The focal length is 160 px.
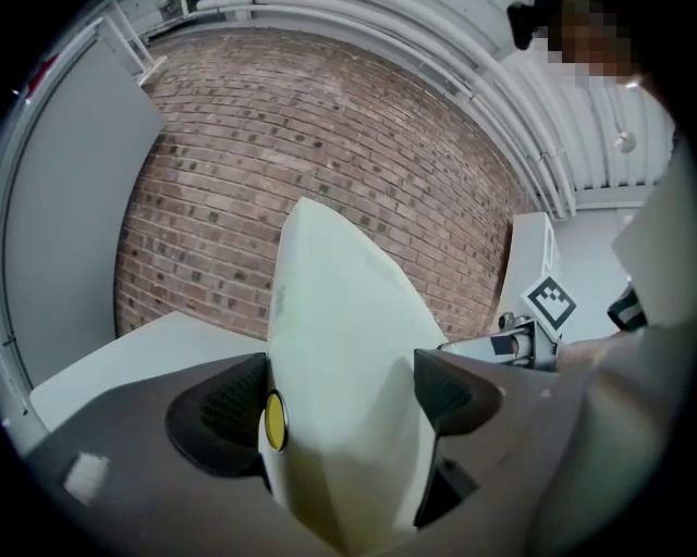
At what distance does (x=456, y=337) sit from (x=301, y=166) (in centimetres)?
124.9

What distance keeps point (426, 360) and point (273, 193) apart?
666 millimetres

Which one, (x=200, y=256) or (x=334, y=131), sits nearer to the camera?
(x=200, y=256)

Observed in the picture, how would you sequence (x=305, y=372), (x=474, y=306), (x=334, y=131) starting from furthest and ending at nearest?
1. (x=474, y=306)
2. (x=334, y=131)
3. (x=305, y=372)

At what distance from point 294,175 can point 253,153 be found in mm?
196

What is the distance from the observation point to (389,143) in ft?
2.080

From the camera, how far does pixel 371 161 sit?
624 mm

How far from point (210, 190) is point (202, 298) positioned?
416 mm

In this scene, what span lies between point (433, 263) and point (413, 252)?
14.5 centimetres

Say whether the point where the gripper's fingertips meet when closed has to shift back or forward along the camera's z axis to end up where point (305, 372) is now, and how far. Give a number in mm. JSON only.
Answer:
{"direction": "back", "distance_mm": 49}

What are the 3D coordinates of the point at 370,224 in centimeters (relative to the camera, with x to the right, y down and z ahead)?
(10.2, -21.4, 65.6)

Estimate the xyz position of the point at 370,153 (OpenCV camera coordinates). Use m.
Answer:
(0.108, -0.539, 0.619)

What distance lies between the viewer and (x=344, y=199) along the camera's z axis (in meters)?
0.616

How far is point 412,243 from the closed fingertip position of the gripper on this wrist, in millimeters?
708

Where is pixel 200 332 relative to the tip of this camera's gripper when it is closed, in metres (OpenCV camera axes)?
(-0.532, 0.150, 0.352)

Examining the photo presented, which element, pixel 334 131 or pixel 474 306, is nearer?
pixel 334 131

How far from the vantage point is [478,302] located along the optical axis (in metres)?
0.918

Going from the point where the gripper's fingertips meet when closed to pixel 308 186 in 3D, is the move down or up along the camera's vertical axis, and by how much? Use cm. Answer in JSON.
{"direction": "up", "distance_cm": 39.8}

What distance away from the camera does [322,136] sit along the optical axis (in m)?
0.558

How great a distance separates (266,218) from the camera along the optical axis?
55.0 cm

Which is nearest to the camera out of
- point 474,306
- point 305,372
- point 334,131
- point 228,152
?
point 305,372

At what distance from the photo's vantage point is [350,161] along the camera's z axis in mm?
601

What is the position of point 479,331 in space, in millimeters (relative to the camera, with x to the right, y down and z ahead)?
(972, 401, 969)

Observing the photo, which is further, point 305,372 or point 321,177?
point 321,177

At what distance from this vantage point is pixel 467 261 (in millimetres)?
840

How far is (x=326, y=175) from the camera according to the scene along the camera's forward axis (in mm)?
585

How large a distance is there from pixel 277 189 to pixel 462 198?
0.968 meters
